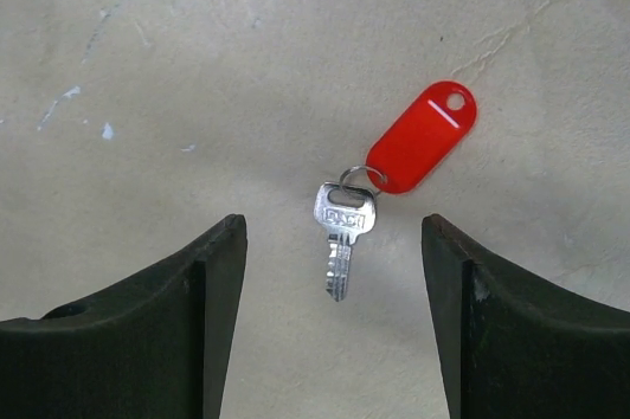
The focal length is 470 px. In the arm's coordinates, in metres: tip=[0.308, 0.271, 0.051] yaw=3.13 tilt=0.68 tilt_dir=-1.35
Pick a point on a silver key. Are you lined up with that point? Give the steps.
Silver key: at (342, 221)
Spot straight below the gripper: (351, 193)
Error right in the image ~ -0.004 m
Error up in the image ~ -0.012 m
Image right, in the arm's axes = (cos(yaw), sin(yaw)) = (cos(3.13), sin(3.13)) = (-1.000, 0.012)
Image up, in the arm's axes = (-sin(yaw), cos(yaw)) = (-0.012, -1.000)
Move = error right * image right + error up * image up = -0.004 * (-1.000, 0.012) + (-0.012) * (-0.012, -1.000) = (0.004, 0.012) m
Target = tip + move = (0.308, 0.271) + (0.004, 0.012) = (0.312, 0.283) m
Distance to move = sqrt(0.004**2 + 0.012**2) = 0.013 m
Lined up (within 0.02 m)? 0.013 < 0.02, so yes
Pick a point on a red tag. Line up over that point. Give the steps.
Red tag: at (422, 137)
Spot straight below the gripper: (351, 193)
Error right in the image ~ 0.027 m
Error up in the image ~ 0.024 m
Image right, in the arm's axes = (cos(yaw), sin(yaw)) = (cos(3.13), sin(3.13)) = (-1.000, 0.012)
Image up, in the arm's axes = (-sin(yaw), cos(yaw)) = (-0.012, -1.000)
Move = error right * image right + error up * image up = 0.027 * (-1.000, 0.012) + 0.024 * (-0.012, -1.000) = (-0.027, -0.024) m
Target = tip + move = (0.308, 0.271) + (-0.027, -0.024) = (0.281, 0.247) m
Distance to move = sqrt((-0.027)**2 + (-0.024)**2) = 0.036 m
Lined up already (within 0.02 m)? 0.036 >= 0.02, so no
